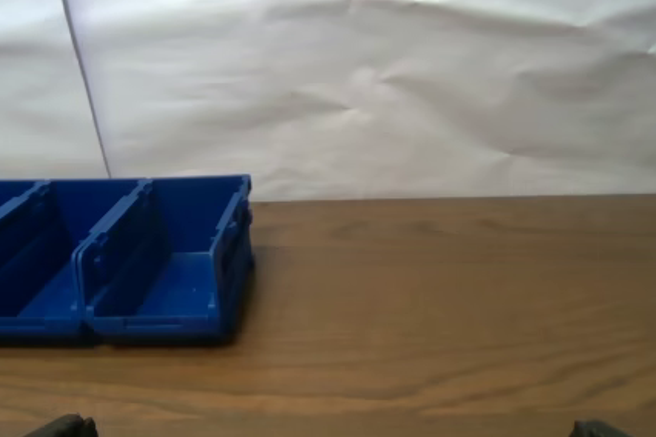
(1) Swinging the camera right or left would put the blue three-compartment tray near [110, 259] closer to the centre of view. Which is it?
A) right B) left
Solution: B
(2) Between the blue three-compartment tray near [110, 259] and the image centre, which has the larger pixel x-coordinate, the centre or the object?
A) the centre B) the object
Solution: A
